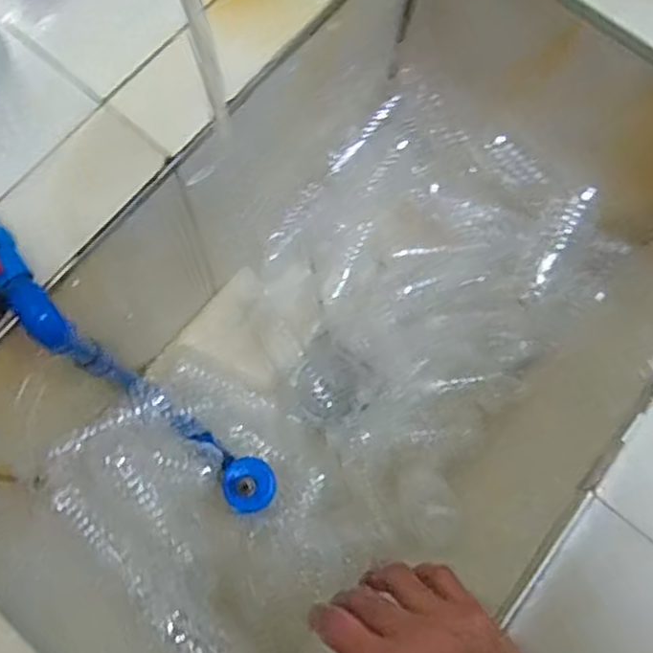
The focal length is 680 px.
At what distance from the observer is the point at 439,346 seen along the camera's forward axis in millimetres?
825

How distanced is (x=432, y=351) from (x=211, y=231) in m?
0.31

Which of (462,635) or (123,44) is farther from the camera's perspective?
(123,44)

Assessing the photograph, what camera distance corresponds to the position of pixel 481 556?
812mm

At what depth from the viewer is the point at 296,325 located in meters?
0.90

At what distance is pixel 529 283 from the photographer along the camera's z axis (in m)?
0.80

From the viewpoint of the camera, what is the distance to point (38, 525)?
2.317 feet

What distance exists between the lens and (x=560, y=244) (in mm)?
767

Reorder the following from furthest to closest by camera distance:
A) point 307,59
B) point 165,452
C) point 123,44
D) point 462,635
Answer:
point 307,59 → point 165,452 → point 123,44 → point 462,635

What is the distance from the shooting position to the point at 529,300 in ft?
2.60

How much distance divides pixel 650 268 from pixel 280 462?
463 millimetres

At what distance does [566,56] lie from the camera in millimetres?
723

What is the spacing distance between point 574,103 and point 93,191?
523mm

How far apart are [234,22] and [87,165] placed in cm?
40.1

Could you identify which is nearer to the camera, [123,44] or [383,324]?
[123,44]

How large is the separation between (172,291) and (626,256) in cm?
52.8

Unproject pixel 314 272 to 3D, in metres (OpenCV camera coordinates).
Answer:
(-0.017, -0.073, 0.908)

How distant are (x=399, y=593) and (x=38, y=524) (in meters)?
0.42

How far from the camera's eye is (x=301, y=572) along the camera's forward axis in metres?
0.73

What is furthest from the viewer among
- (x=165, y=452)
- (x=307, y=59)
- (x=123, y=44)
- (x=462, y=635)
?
(x=307, y=59)

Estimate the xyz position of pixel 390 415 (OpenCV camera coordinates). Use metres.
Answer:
(0.074, 0.104, 0.835)

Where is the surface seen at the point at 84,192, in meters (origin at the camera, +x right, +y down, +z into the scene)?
(-0.207, -0.114, 0.563)

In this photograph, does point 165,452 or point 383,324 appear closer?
point 165,452
